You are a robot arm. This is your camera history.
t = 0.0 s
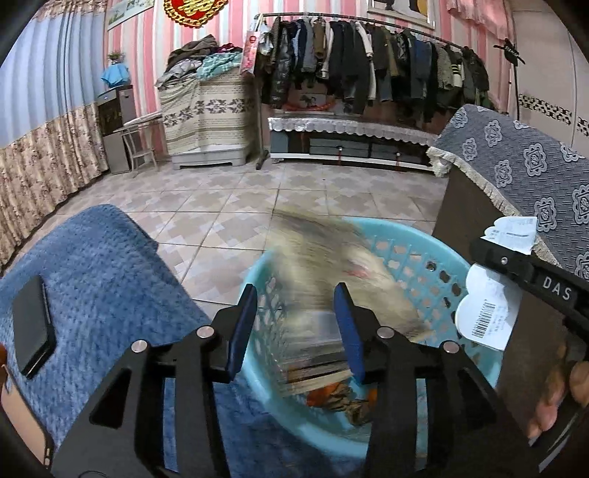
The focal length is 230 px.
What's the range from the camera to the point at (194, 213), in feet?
Roughly 4.1 feet.
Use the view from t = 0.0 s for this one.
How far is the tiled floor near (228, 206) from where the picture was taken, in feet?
It's roughly 4.3 feet from the lens.
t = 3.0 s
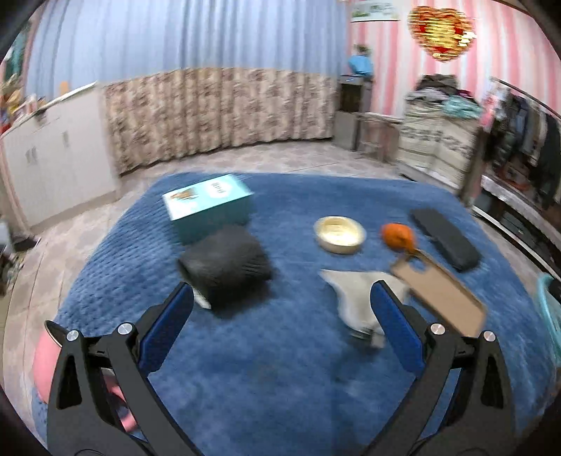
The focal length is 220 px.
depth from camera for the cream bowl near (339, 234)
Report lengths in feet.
It's about 0.9 feet away.
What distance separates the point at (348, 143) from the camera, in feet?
8.7 feet from the camera.
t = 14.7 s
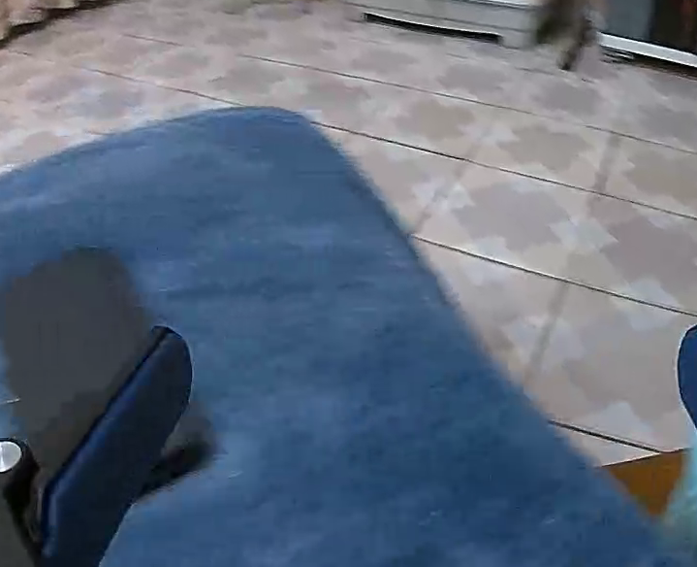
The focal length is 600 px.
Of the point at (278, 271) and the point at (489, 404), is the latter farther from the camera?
No
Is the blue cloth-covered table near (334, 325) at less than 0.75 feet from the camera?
No
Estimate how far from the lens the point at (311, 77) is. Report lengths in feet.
5.7 feet, roughly.
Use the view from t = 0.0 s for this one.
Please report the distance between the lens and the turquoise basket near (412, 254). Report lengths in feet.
The turquoise basket near (412, 254) sits about 0.9 feet away.
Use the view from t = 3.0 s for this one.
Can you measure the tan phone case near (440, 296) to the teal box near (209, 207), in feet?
roughly 1.0 feet
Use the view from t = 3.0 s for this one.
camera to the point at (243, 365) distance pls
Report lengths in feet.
Maybe 0.5 feet.
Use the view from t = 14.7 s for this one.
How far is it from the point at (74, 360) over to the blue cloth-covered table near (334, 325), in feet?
Around 0.4 feet.
